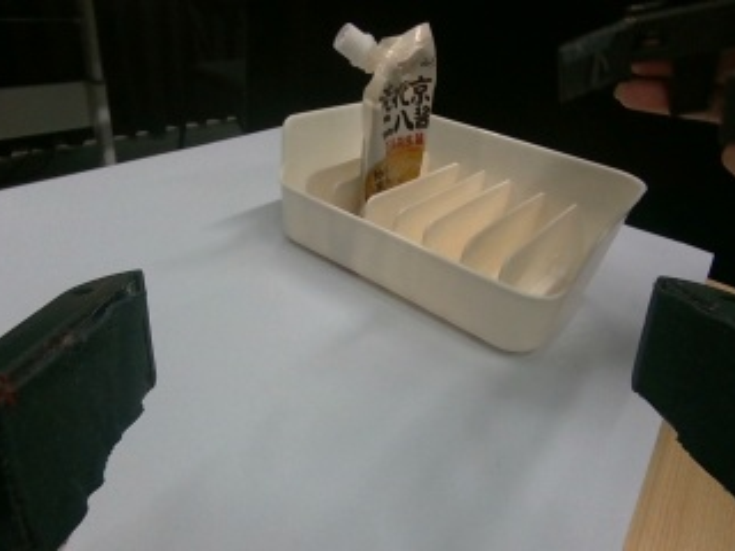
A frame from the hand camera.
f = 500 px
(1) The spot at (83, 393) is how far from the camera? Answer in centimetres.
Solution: 6.9 cm or so.
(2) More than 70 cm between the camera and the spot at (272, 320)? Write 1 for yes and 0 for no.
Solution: 0
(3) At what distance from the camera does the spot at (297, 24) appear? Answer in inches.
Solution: Close to 52.3 in.
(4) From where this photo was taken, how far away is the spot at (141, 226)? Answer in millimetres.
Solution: Roughly 389 mm.
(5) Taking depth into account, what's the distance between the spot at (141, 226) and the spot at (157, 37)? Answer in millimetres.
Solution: About 2097 mm, straight-line.
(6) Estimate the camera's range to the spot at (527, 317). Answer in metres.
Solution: That's 0.289 m.
